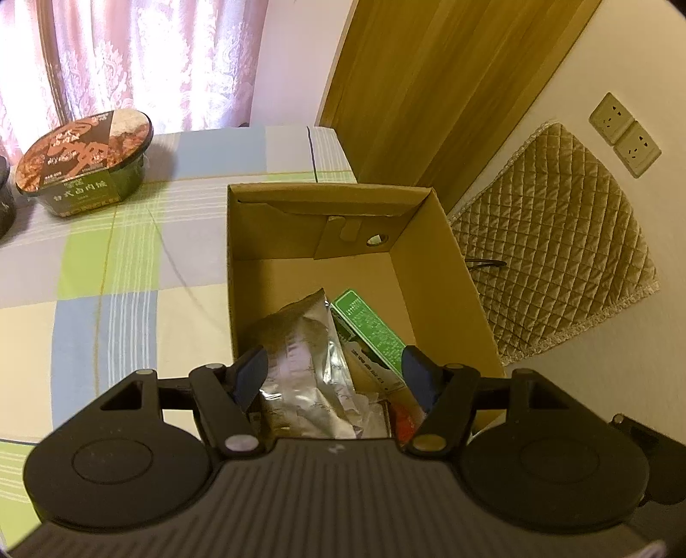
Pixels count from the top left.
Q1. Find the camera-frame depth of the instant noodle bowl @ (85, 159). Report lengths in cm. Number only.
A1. 27.6

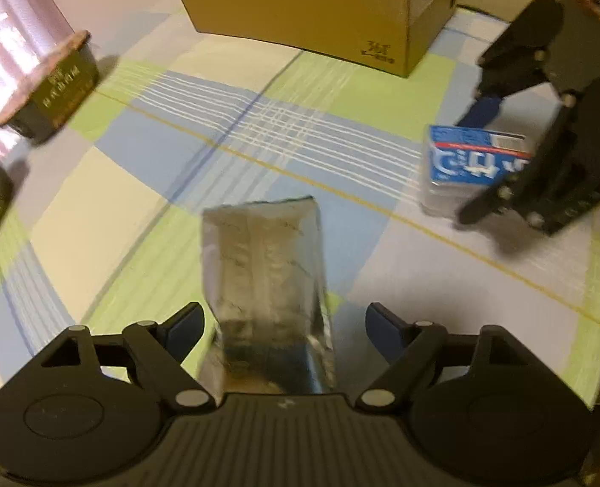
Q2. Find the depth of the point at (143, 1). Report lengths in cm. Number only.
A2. 56.7

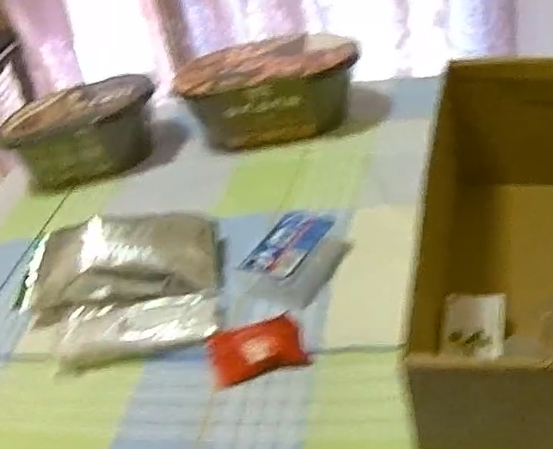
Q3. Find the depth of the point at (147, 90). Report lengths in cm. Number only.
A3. 71.8

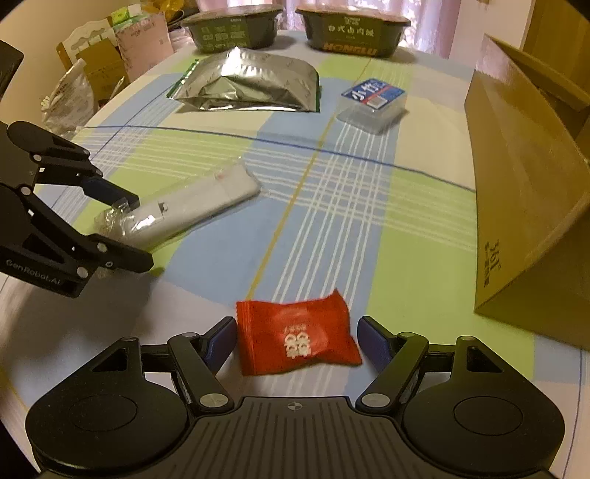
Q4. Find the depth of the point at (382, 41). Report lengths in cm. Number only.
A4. 35.3

